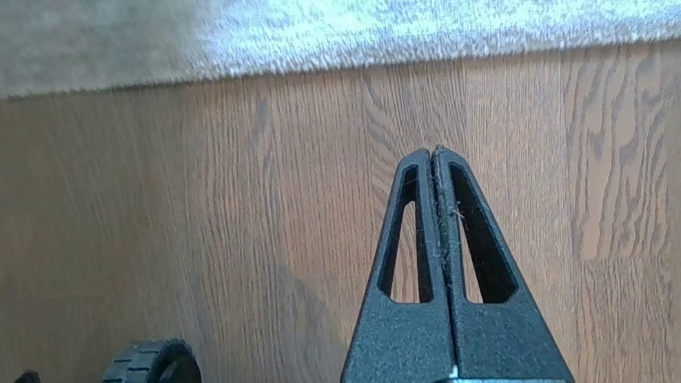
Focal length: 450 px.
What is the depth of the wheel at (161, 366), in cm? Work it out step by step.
Physical span ≈ 10.4 cm
Opposite edges: (107, 369), (197, 365)
Span in the image = √((197 − 107)² + (369 − 365)²) = 90 px
Depth = focal length × physical span ÷ span in the image = 450 × 10.4 ÷ 90 = 52.0 cm
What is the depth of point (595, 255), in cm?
56.6
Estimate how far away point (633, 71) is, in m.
0.555
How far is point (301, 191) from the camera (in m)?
0.583
